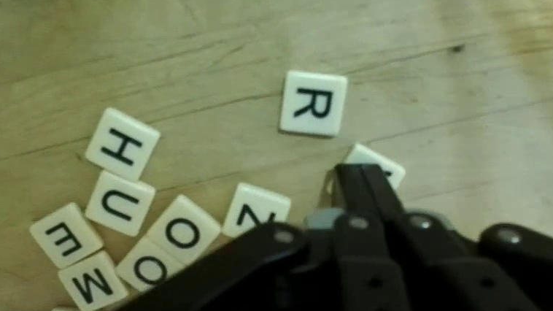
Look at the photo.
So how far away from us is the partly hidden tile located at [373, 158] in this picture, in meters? Maybe 0.173 meters.
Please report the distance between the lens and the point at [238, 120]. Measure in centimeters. That's 17.0 centimeters.
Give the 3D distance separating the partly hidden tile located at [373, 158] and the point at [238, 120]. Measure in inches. My estimate is 1.8 inches.
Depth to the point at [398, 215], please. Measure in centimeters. Its depth is about 13.4 centimeters.
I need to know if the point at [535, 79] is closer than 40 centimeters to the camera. yes
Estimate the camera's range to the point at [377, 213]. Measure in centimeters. It's 13.7 centimeters away.
